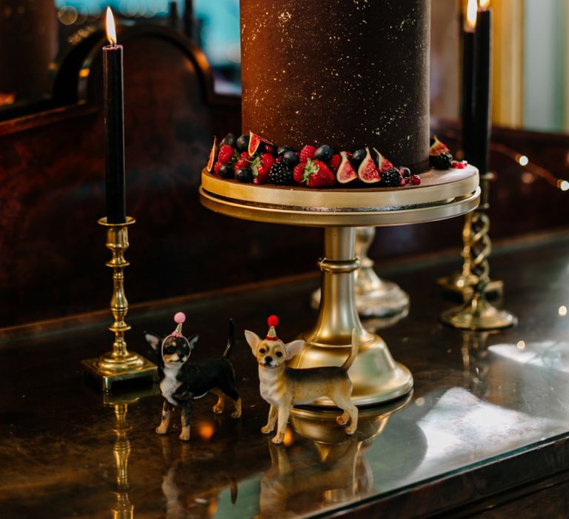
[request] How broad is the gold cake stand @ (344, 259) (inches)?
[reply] Maybe 11.6 in.
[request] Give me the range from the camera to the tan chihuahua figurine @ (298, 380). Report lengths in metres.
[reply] That's 1.596 m.
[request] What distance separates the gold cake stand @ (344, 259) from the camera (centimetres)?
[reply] 171.4 cm from the camera.
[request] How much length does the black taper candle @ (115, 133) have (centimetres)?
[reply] Looks like 20.3 cm.
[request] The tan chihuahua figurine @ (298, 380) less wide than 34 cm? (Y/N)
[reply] Y.
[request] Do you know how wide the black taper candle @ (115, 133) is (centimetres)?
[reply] Around 2.2 cm, I'd say.
